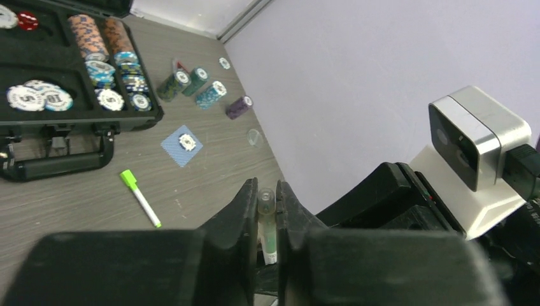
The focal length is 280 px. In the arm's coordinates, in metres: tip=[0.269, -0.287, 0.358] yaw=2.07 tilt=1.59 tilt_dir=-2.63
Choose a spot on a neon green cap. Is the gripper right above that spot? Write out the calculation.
Neon green cap: pixel (126, 175)
Going straight down, the gripper lands at: (51, 298)
Gap right in the image: about 0.018 m
Gap up in the image: about 0.181 m
Image right, in the arm's axes = (cos(yaw), sin(yaw)) = (cos(2.07), sin(2.07)) = (-0.479, 0.878)
Image up, in the arm's axes = (-sin(yaw), cos(yaw)) = (-0.878, -0.479)
Move = gap right * image right + gap up * image up = 0.018 * (-0.479, 0.878) + 0.181 * (-0.878, -0.479) = (-0.168, -0.071) m
Target = tip + move = (0.269, -0.287) + (-0.168, -0.071) = (0.101, -0.358) m
Length of the move = sqrt((-0.168)^2 + (-0.071)^2) = 0.182 m
Lined up (within 0.02 m)? 0.182 >= 0.02, so no
